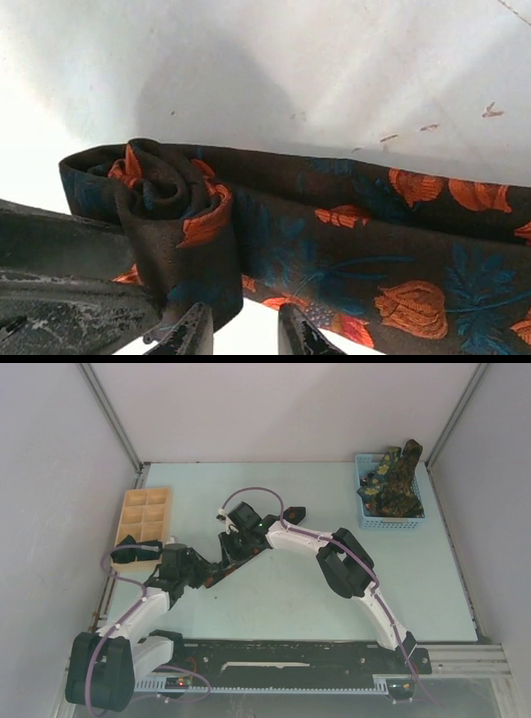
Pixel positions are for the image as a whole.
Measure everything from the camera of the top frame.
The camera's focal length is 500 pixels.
does the gripper need to shift left to line up with the small loose roll at (166, 198)
yes

Approach-axis distance from fingertips to the small loose roll at (166, 198), please. A rough figure will do. Spell it out.
three centimetres

